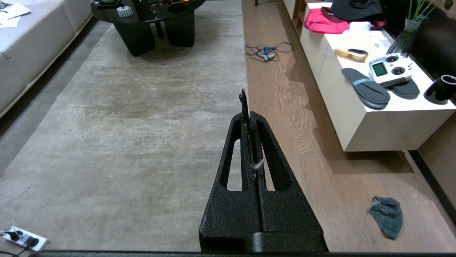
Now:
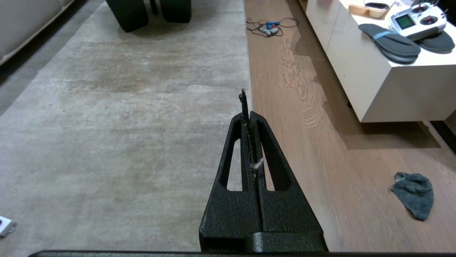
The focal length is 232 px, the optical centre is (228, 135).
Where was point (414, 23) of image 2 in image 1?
[386, 72]
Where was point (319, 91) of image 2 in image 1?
[310, 118]
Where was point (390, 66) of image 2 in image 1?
[365, 111]
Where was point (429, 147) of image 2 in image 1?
[404, 172]
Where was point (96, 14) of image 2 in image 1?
[105, 36]
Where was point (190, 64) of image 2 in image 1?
[194, 90]
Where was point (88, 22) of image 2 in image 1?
[98, 45]
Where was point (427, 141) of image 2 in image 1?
[402, 166]
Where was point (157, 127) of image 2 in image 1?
[167, 152]
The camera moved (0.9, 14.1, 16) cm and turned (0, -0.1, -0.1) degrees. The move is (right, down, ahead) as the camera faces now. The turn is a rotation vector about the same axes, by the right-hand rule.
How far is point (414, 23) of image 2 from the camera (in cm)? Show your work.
Same point in image 1: (386, 72)
Lens distortion: small
With the camera's turn undone = (386, 72) rotated by (0, 0.1, 0.1) degrees = (387, 72)
Parallax in y = 72 - 23 = 49 px
Pixels from centre = 72 - 135 = -63 px
Depth = (focal length · move down - pixels from centre · move ahead) / parallax = (232 · 14.1 - (-63) · 16) / 49 = (3271.2 - (-1008)) / 49 = 4279.2 / 49 = 87.3 cm
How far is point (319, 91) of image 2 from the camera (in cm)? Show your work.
Same point in image 1: (310, 118)
Lens distortion: small
With the camera's turn undone = (310, 118) rotated by (0, 0.1, 0.1) degrees = (310, 118)
Parallax in y = 118 - 91 = 27 px
Pixels from centre = 118 - 135 = -17 px
Depth = (focal length · move down - pixels from centre · move ahead) / parallax = (232 · 14.1 - (-17) · 16) / 27 = (3271.2 - (-272)) / 27 = 3543.2 / 27 = 131.2 cm
